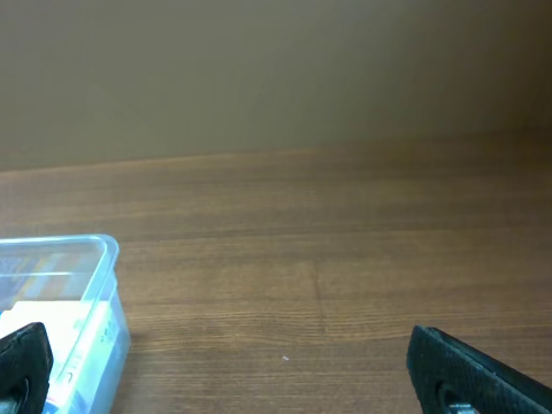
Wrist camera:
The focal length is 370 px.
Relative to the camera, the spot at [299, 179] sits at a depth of 0.541 m.
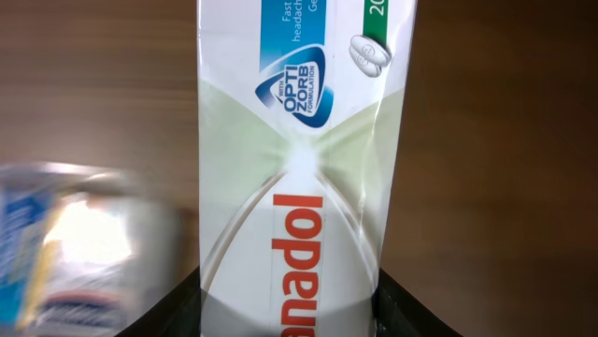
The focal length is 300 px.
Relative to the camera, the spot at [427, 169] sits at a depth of 0.303 m.
